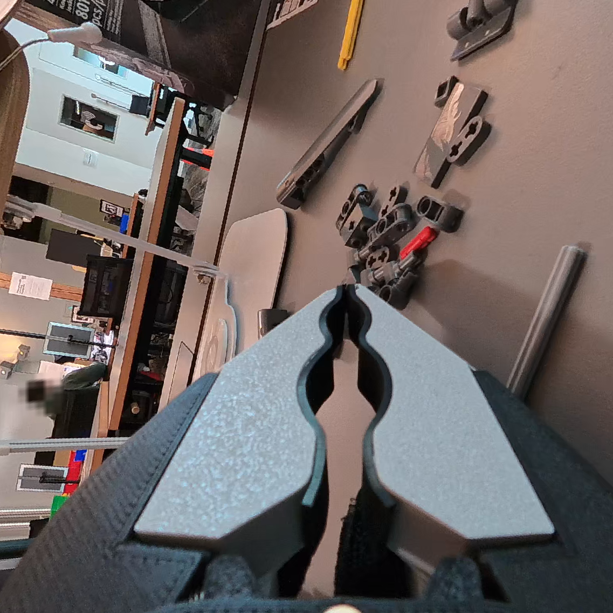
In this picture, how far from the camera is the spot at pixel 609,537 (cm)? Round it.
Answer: 6
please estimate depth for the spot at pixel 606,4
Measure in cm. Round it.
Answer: 10
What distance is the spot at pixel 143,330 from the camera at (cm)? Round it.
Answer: 187
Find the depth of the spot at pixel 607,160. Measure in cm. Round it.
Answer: 9
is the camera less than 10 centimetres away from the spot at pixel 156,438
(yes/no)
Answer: yes
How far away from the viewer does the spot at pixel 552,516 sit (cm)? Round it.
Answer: 6
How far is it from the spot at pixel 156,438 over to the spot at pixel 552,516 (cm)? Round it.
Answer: 7
